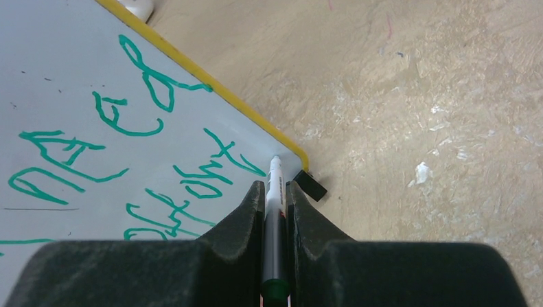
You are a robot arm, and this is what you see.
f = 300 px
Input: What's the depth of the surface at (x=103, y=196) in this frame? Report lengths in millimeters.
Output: 187mm
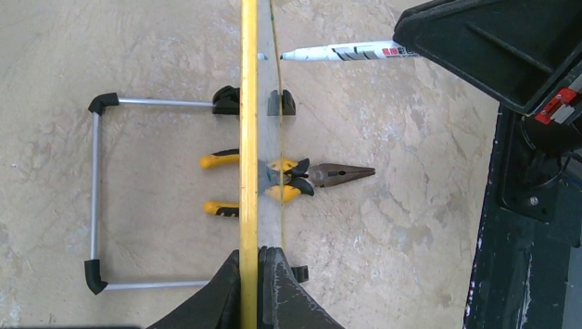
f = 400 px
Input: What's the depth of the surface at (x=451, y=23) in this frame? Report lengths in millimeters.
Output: 209mm
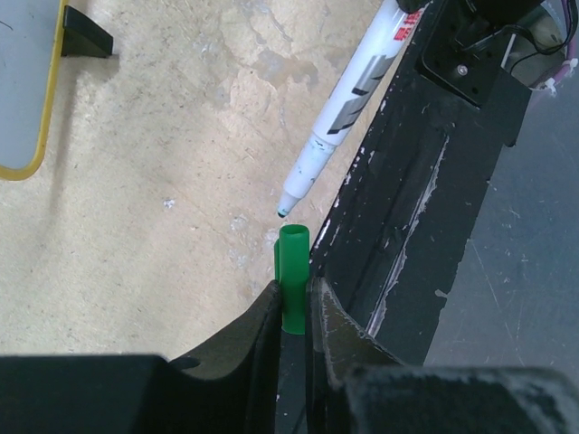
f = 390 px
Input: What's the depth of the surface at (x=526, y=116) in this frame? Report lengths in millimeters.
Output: 333mm
